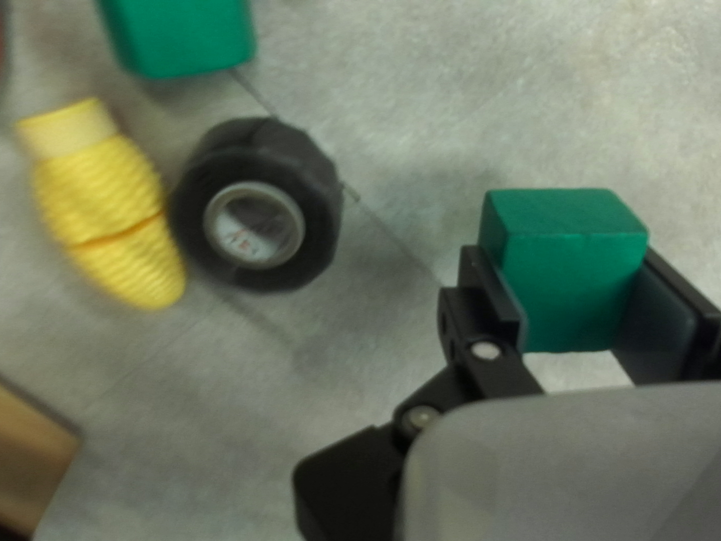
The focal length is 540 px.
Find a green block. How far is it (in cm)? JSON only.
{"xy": [577, 286], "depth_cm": 14.4}
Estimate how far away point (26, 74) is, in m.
0.174
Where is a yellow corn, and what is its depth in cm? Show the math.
Pixel: (111, 215)
Opposite edges: (71, 104), (134, 306)
Size in pixels = sqrt((134 - 71)^2 + (306 - 104)^2) = 212 px
Physical size: about 7.0 cm
Distance = focal length * physical size / size in pixels = 540 * 7.0 / 212 = 17.8 cm
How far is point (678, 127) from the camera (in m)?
0.180
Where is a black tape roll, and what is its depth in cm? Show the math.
Pixel: (257, 206)
Opposite edges: (223, 280), (302, 131)
Size in pixels = sqrt((302 - 223)^2 + (280 - 131)^2) = 169 px
Physical size: about 5.7 cm
Distance = focal length * physical size / size in pixels = 540 * 5.7 / 169 = 18.2 cm
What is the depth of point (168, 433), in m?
0.286
